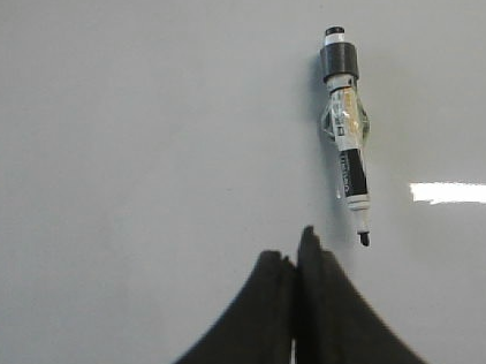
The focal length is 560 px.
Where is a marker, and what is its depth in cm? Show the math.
Position in the image: (346, 123)
Endpoints: (328, 28), (368, 246)
Apparent size = √((368 - 328)² + (246 - 28)²) = 222 px
Physical size ≈ 13.8 cm
Depth = focal length · physical size / apparent size = 560 · 13.8 / 222 = 34.8 cm
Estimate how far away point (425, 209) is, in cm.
36.5
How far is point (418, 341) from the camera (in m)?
0.354
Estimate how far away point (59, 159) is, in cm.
36.9
